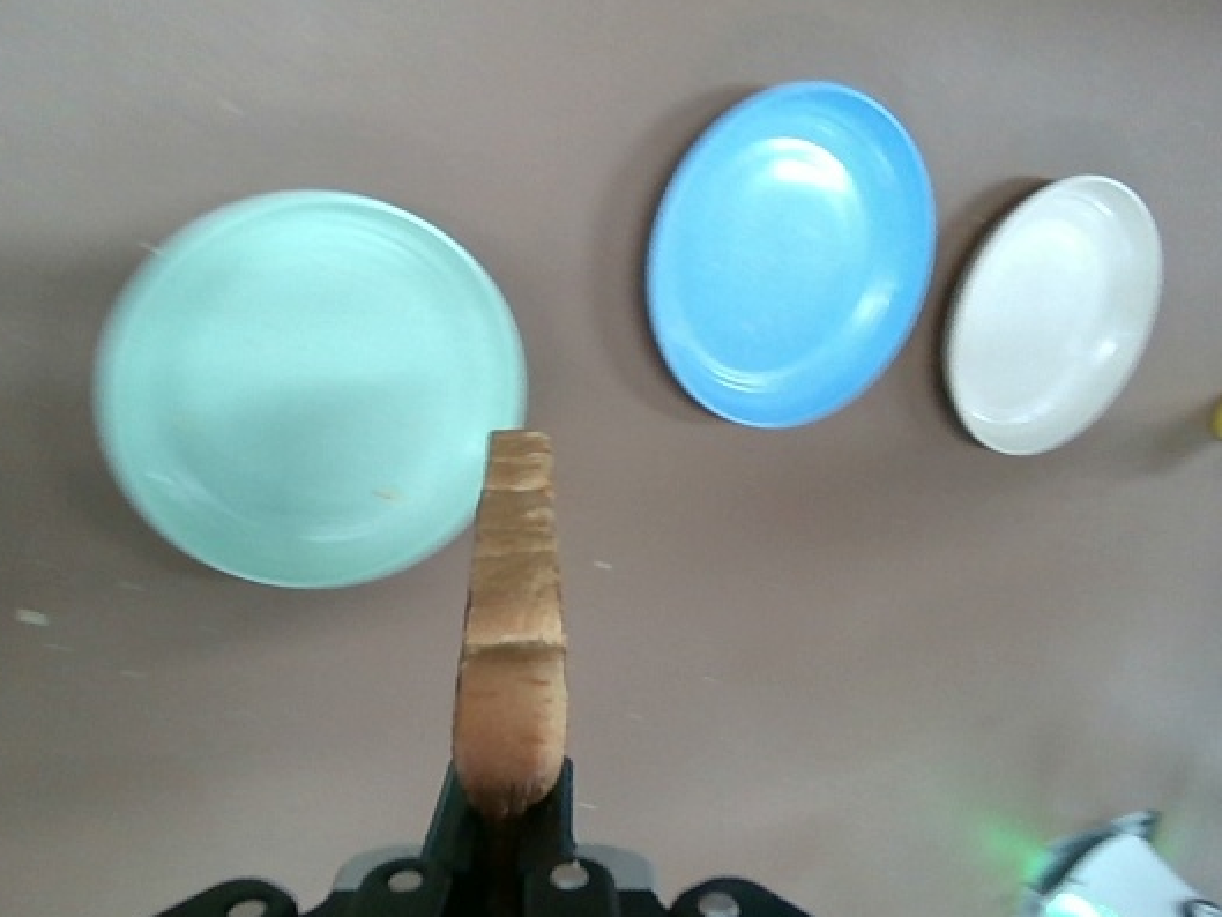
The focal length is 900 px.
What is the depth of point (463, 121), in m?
0.442
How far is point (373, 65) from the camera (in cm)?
41.6
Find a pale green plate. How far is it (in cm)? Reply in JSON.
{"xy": [282, 403], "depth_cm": 44.7}
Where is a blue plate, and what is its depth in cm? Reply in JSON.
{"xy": [788, 255], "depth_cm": 53.6}
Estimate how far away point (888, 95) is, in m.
0.537
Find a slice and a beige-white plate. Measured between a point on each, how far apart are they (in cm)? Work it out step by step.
Slice: at (513, 645), depth ≈ 12.8 cm
Beige-white plate: at (1052, 317), depth ≈ 65.4 cm
Difference across the image ≈ 39.1 cm
Depth difference = 65.4 - 12.8 = 52.6 cm
Total distance = √(difference across the image² + depth difference²) = √(39.1² + 52.6²) = 65.5 cm
